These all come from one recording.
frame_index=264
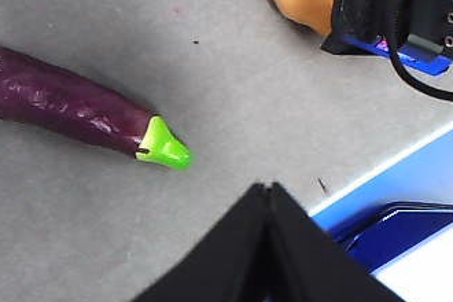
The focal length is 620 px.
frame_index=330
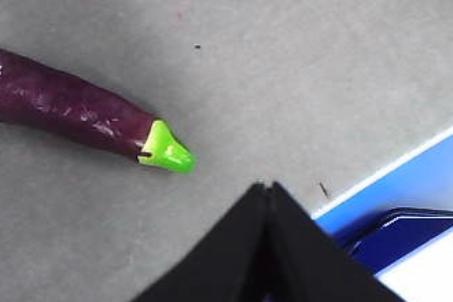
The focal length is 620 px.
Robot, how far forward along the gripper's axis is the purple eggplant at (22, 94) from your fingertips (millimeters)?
Looks like 192mm.
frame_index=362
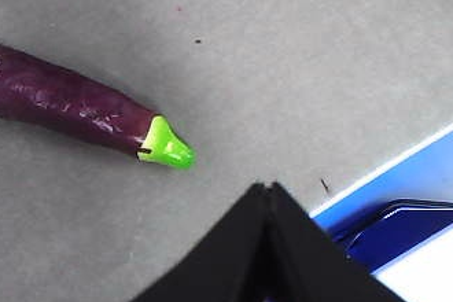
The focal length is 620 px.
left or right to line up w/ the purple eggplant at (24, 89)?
From what I can see, left.
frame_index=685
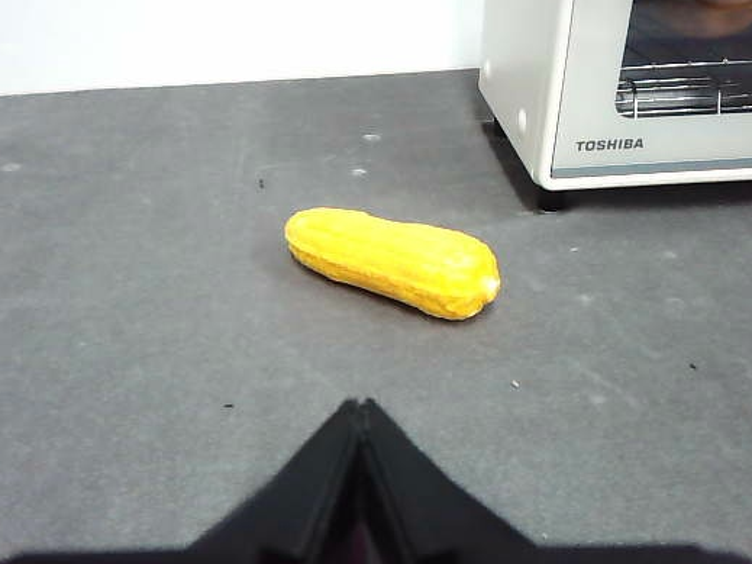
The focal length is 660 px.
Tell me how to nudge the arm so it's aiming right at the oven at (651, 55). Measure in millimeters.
Move 165mm to the right and 63mm up.
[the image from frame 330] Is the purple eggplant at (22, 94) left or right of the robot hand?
It's left for the purple eggplant at (22, 94).
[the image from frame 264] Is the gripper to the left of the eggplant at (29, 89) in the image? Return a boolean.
False
